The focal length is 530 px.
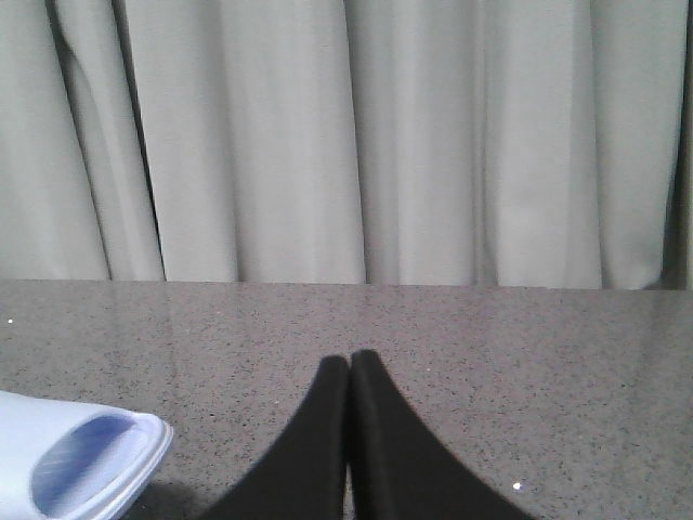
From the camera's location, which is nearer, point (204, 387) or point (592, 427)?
point (592, 427)

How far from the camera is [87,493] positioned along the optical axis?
250mm

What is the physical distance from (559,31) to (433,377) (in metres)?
0.395

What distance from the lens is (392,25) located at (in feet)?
1.979

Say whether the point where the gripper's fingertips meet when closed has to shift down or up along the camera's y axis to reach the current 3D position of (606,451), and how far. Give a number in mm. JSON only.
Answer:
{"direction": "down", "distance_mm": 114}

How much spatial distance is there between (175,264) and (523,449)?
1.599 feet

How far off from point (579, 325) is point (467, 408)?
0.206 meters

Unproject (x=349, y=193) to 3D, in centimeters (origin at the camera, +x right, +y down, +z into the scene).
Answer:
(-0.2, -6.9, 65.5)

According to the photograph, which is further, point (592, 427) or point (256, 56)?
point (256, 56)

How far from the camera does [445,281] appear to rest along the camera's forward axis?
684 millimetres

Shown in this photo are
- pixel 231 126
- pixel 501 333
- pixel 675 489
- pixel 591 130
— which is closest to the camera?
pixel 675 489

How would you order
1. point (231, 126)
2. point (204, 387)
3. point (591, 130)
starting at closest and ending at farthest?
point (204, 387), point (591, 130), point (231, 126)

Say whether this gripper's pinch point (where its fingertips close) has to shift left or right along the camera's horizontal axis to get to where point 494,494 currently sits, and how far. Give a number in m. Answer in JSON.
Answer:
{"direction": "right", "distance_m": 0.017}

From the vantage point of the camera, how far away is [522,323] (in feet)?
1.893

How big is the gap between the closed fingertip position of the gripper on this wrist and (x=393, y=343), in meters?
0.430

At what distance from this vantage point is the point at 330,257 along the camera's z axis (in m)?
0.680

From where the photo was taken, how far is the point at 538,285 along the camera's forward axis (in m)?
0.672

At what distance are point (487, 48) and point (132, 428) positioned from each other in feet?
1.750

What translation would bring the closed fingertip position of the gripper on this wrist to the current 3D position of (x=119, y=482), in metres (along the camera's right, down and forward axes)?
(-0.105, 0.073, 0.123)

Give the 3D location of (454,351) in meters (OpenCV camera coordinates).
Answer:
(0.102, 0.101, 0.523)

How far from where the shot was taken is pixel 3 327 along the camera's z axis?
0.591 meters

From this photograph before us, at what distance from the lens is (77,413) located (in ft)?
0.959

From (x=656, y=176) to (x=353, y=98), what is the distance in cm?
37.2

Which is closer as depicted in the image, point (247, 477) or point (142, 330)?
point (247, 477)

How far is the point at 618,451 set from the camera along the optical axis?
1.265 ft

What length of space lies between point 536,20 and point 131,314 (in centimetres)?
56.1

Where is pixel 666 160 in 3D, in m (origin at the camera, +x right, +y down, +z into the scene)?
(0.371, -0.103, 0.628)
